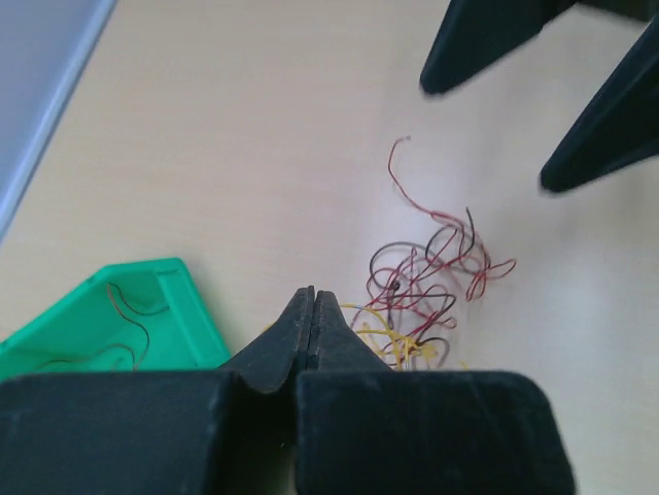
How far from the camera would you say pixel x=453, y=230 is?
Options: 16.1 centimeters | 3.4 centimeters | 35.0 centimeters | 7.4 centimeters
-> 35.0 centimeters
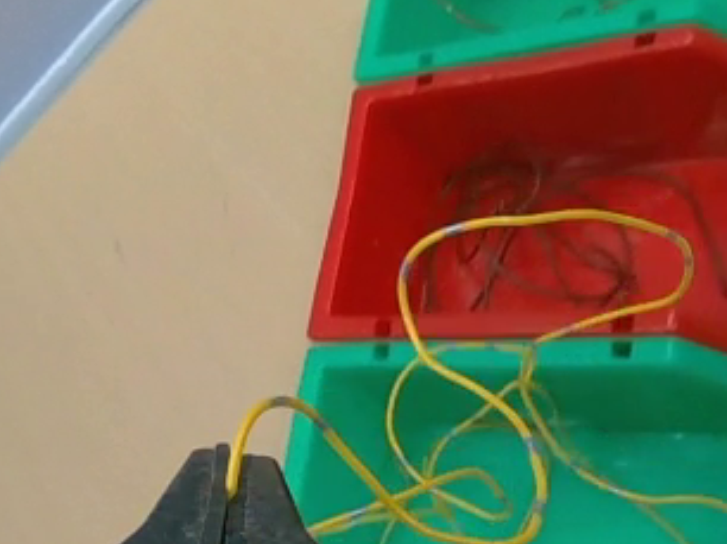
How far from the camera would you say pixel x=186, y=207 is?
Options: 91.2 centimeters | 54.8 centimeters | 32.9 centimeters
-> 54.8 centimeters
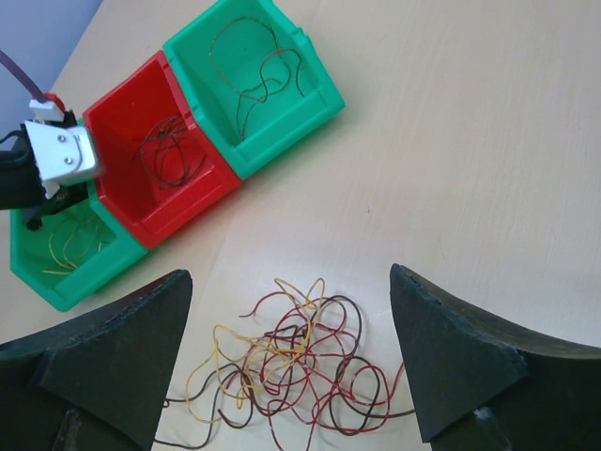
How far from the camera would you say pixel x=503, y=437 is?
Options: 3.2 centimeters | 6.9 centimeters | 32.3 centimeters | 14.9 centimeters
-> 6.9 centimeters
